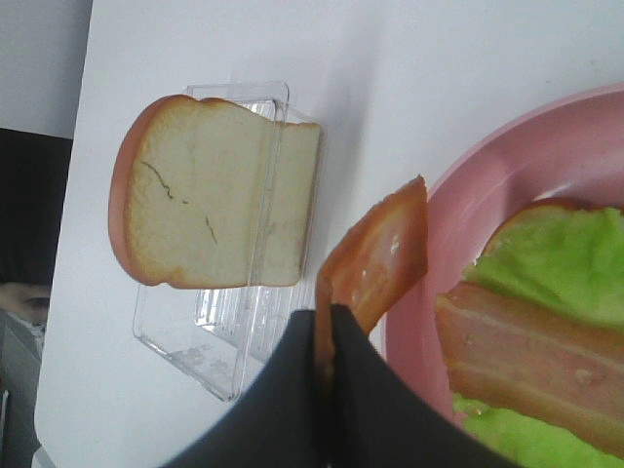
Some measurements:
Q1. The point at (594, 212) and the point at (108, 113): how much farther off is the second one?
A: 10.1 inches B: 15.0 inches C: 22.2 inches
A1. B

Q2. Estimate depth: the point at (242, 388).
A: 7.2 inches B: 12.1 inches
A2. B

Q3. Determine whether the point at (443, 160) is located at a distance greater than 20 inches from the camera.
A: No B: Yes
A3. A

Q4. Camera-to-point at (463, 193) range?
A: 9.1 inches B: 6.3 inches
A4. A

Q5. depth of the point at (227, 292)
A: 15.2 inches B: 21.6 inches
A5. A

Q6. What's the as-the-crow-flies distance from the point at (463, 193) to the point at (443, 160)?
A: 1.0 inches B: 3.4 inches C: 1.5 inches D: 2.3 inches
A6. C

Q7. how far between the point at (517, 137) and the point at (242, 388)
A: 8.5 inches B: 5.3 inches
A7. A

